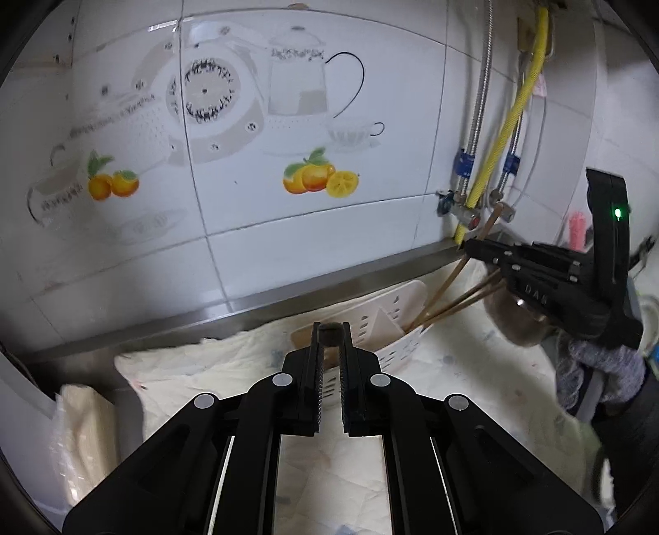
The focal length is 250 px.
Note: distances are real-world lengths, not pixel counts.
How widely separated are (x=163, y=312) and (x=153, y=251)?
0.102 metres

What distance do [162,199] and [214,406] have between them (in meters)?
0.244

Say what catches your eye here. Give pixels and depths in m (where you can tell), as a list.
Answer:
- cream quilted cloth (206, 371): 0.333 m
- white slotted utensil basket (396, 333)

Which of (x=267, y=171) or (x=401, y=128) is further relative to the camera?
(x=401, y=128)

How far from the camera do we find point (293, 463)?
0.263 meters

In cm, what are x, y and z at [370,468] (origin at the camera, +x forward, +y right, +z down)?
(25.9, 5.3, 27.6)

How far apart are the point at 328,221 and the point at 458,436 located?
31.0 cm

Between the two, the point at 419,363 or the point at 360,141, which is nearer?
the point at 360,141

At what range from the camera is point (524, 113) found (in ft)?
1.186

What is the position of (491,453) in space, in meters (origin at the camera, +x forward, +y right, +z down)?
(0.045, 0.044, 0.052)

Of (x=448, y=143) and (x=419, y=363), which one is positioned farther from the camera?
(x=419, y=363)

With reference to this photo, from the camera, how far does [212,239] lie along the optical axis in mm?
279

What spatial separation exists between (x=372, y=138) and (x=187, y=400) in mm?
459

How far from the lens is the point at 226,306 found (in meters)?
0.335

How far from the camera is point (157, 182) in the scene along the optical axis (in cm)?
20.7

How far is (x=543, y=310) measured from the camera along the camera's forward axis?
12.0cm

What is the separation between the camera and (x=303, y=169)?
27.8 centimetres

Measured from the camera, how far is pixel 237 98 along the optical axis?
196mm
